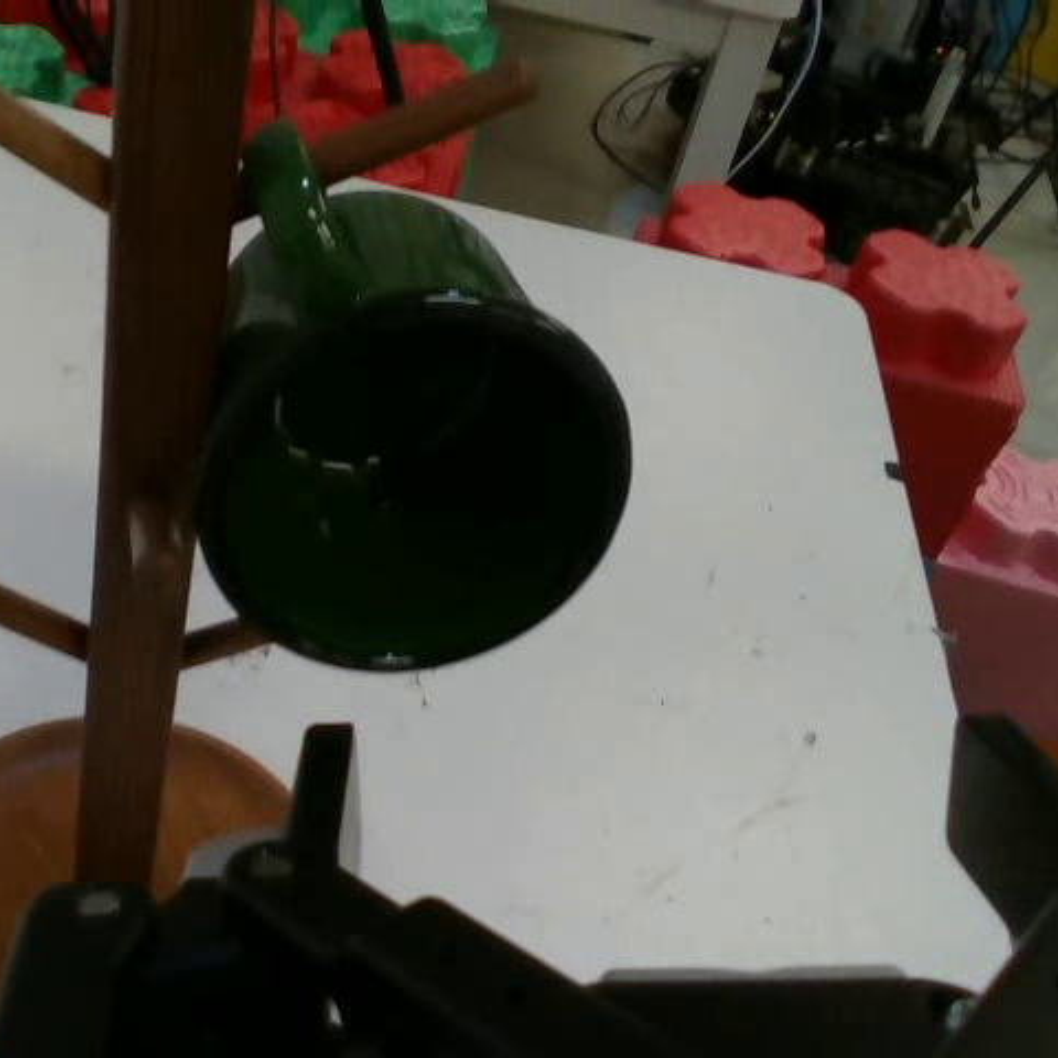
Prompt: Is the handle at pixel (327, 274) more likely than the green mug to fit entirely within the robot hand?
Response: yes

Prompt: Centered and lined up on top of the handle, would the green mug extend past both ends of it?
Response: yes

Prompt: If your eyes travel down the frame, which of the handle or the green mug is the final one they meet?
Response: the green mug

